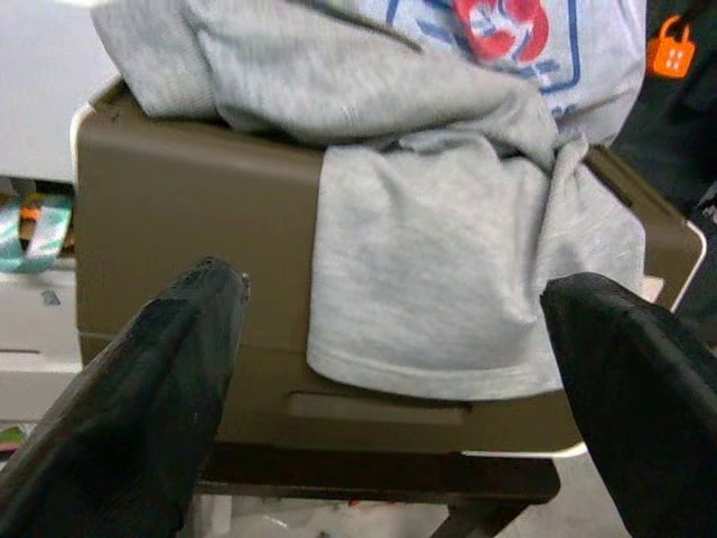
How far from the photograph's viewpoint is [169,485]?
68mm

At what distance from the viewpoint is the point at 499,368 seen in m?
0.254

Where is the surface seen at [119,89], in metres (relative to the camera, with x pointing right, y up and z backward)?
(-0.125, 0.093, -0.240)

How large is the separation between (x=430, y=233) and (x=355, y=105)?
0.249 feet

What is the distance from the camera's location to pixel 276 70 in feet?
0.733

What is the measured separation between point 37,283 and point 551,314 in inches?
20.78

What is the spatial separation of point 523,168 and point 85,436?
24.6cm

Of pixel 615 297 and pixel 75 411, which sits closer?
pixel 75 411

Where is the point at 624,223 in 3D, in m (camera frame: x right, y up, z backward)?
(0.154, 0.025, -0.265)

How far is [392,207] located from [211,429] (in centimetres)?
17.0

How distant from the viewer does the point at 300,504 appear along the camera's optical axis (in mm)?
824

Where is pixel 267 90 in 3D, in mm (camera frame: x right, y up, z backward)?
(-44, 86, -223)

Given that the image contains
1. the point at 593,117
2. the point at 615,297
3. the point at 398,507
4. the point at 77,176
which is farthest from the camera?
the point at 398,507

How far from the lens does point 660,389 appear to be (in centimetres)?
6.5

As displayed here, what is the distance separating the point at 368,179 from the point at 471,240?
6.1 cm

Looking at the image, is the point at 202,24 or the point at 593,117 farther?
the point at 593,117

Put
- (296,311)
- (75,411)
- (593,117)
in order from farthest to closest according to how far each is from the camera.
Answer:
(593,117), (296,311), (75,411)

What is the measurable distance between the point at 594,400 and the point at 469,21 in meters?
0.277

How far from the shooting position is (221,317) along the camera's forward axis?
0.274 feet

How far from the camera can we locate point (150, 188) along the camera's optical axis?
22.6 cm

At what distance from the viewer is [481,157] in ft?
0.829

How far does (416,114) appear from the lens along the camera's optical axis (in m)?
0.244

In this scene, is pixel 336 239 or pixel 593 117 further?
pixel 593 117
